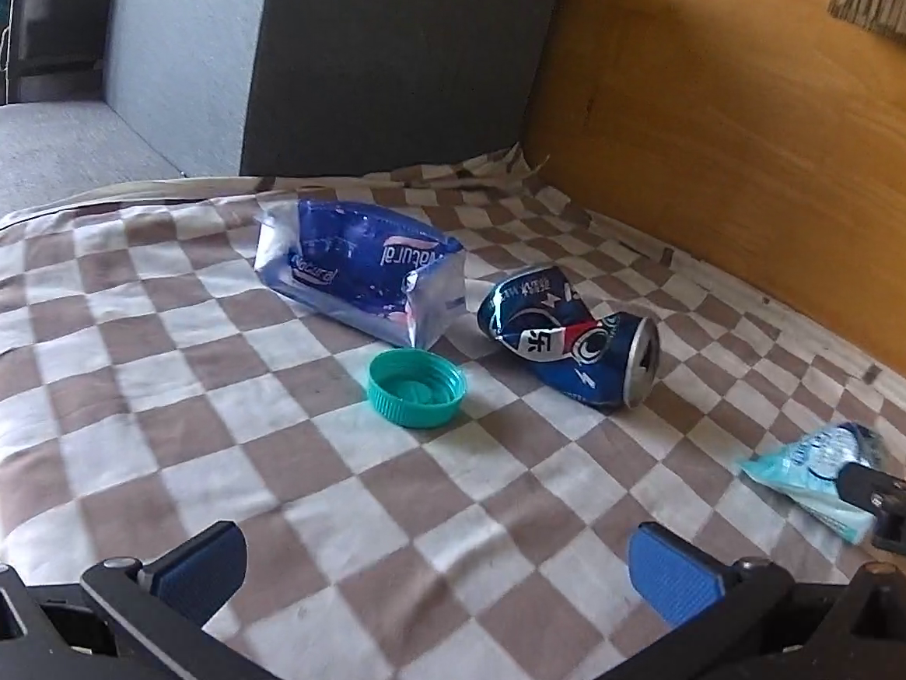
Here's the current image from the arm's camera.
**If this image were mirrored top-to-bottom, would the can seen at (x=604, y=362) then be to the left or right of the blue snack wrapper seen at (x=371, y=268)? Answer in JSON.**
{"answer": "right"}

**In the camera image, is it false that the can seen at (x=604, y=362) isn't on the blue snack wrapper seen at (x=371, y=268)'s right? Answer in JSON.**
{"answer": "yes"}

